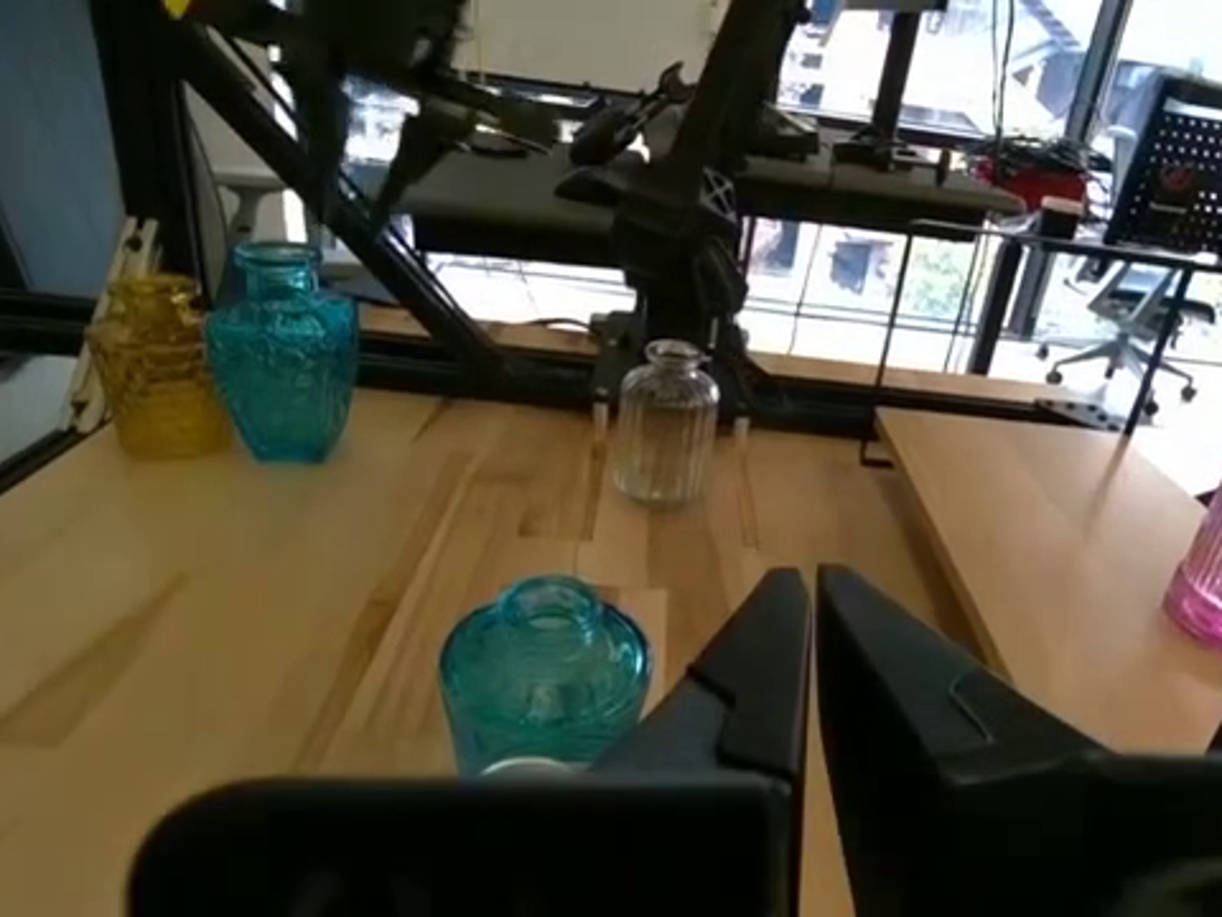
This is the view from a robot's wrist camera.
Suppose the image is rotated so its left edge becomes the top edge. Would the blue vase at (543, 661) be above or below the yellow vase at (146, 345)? below
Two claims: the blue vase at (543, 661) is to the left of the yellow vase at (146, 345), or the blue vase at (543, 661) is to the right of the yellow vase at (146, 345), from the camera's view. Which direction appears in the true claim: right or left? right
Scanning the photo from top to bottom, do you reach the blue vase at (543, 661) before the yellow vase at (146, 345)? no
